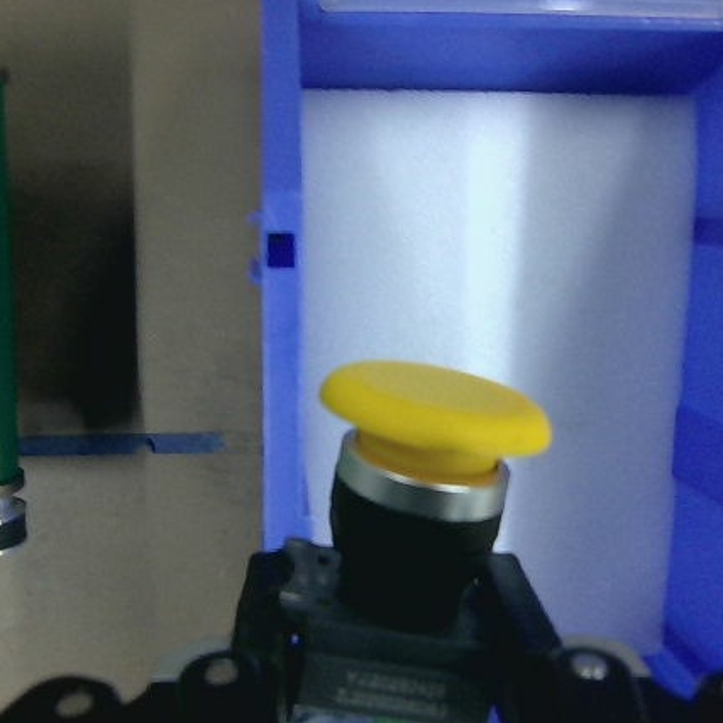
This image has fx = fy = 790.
[request] Can you tell how far the yellow button is from the camera? Roughly is fine.
[reply] Around 5 inches.
